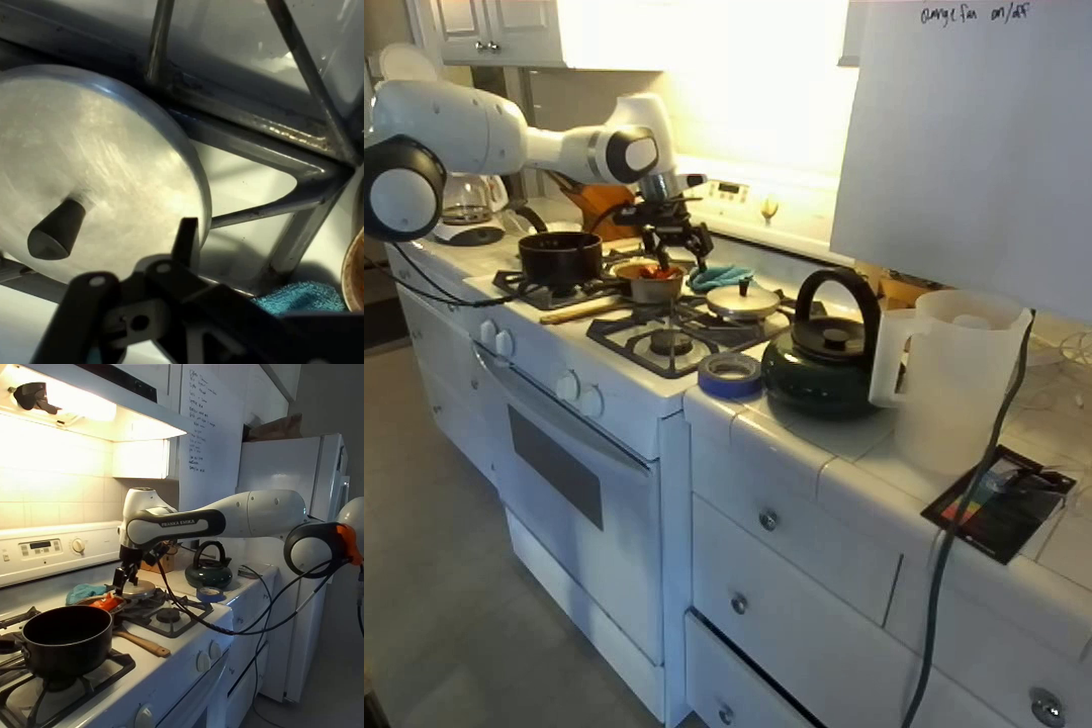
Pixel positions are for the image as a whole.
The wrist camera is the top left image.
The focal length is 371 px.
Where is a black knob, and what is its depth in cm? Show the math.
Pixel: (56, 230)
Endpoints: (43, 259), (68, 198)
Size in the image = sqrt((68 - 43)**2 + (259 - 198)**2) = 66 px
Actual size ~ 3.6 cm
Depth = focal length * actual size / size in the image = 371 * 3.6 / 66 = 20.2 cm
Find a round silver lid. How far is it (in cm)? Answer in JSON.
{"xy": [106, 151], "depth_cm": 19.5}
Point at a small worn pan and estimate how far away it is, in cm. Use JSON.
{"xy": [357, 268], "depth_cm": 20.0}
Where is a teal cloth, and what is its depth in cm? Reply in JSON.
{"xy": [303, 297], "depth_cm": 26.1}
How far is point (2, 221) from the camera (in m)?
0.231
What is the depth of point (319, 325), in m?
0.092
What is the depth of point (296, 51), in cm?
17.6
